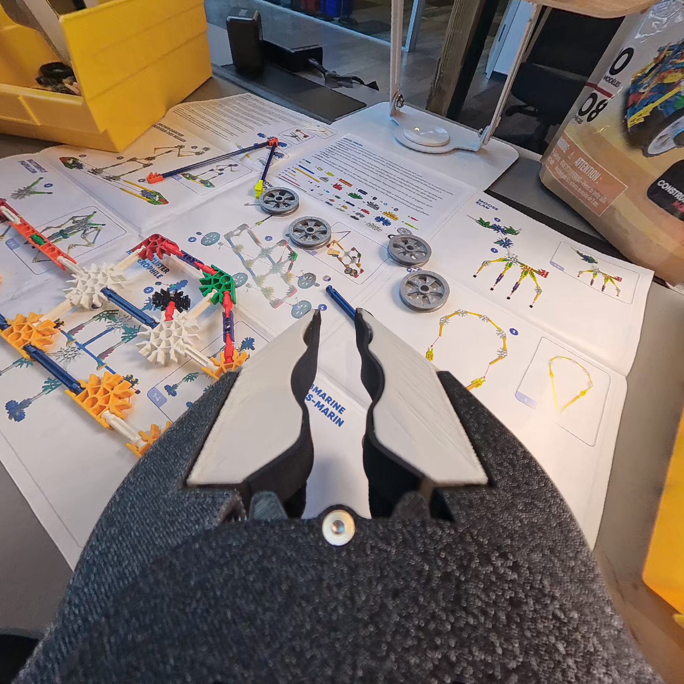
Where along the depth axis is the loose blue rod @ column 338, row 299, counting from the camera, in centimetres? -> 22 cm
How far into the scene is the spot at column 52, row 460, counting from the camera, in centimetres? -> 15 cm
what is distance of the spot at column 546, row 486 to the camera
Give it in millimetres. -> 62 mm
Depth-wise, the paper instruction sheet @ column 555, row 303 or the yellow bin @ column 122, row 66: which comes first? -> the paper instruction sheet
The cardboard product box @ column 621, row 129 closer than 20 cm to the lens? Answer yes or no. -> no
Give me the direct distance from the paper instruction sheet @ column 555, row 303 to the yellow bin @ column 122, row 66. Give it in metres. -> 0.47 m
